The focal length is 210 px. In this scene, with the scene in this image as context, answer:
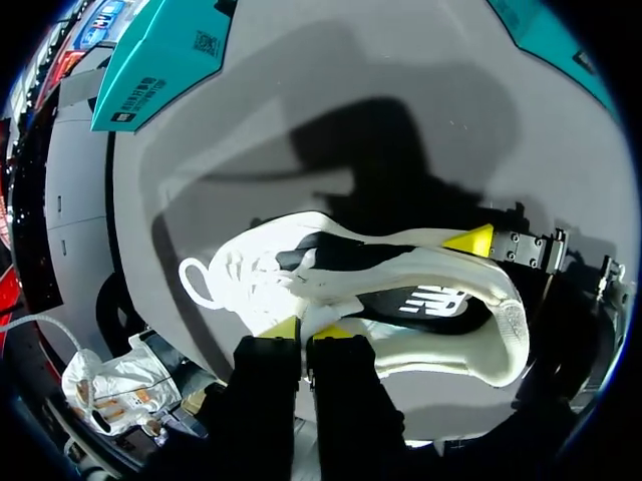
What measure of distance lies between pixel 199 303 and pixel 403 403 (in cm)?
37.8

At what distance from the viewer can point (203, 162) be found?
10.21 inches

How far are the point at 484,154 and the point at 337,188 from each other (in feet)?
0.48

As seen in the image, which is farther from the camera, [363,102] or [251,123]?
[251,123]

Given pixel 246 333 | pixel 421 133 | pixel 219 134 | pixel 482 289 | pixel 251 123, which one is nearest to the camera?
pixel 482 289

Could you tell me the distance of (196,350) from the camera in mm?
402

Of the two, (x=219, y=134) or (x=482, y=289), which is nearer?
(x=482, y=289)

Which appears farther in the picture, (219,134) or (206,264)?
(206,264)

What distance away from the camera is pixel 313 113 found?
187 mm

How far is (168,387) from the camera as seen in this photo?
27.83 inches

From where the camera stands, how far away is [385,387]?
0.22m

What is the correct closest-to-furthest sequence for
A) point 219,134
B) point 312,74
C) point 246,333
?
point 312,74 → point 219,134 → point 246,333

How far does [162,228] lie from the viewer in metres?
0.34

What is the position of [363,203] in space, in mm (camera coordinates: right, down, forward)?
(46, -33, 189)

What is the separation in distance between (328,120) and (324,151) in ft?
0.11

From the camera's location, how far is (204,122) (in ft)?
0.80

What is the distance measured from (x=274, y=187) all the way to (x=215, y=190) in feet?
0.32

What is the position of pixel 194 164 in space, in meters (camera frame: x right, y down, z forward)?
(-0.179, -0.112, 0.268)

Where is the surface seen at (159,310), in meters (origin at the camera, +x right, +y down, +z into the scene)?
(-0.419, 0.192, 0.445)

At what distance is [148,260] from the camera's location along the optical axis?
405mm

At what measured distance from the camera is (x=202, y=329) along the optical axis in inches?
14.09

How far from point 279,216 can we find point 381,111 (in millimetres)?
151

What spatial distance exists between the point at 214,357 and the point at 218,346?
2.24 inches
